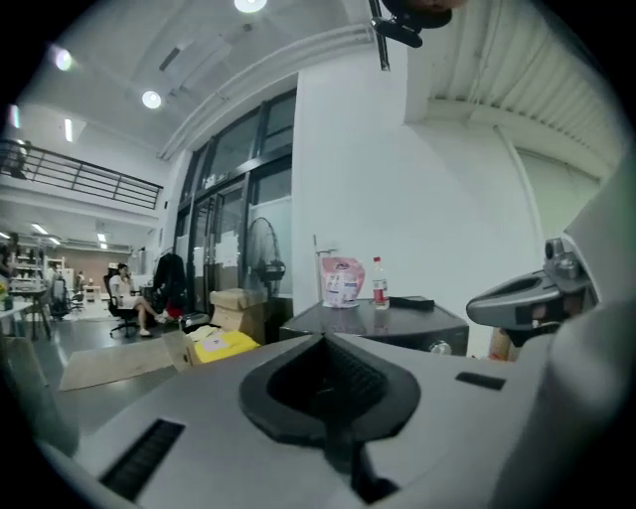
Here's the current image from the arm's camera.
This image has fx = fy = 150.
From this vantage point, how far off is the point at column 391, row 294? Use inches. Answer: 40.1 in
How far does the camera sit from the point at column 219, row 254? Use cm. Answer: 207.0 cm
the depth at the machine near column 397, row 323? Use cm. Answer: 41.8 cm
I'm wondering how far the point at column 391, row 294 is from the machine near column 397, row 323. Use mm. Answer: 665 mm
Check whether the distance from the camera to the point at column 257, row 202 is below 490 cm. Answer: Yes
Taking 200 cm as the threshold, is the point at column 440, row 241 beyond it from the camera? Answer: No
